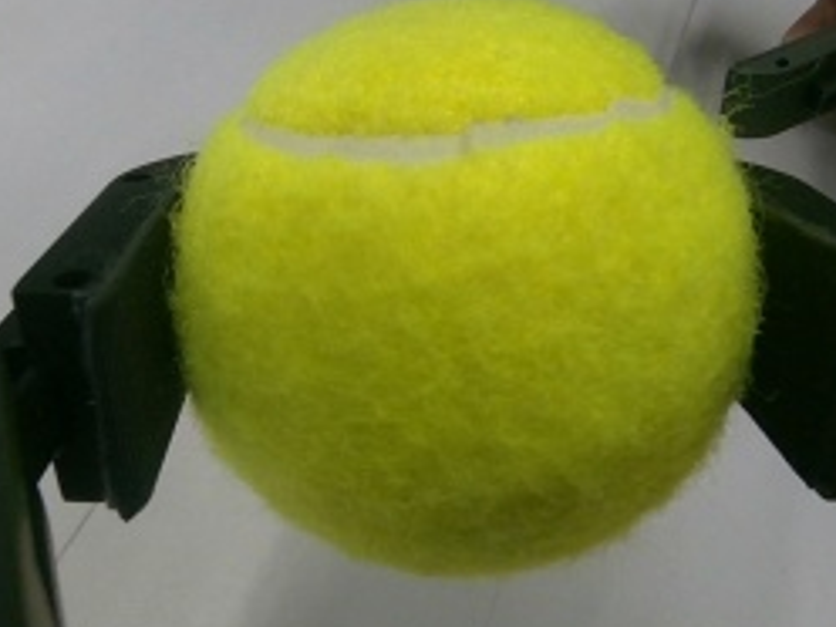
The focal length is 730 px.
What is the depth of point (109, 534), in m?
0.162
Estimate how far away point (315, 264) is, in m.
0.070
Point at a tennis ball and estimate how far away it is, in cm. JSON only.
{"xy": [466, 278], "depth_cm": 6.7}
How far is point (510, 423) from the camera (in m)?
0.069
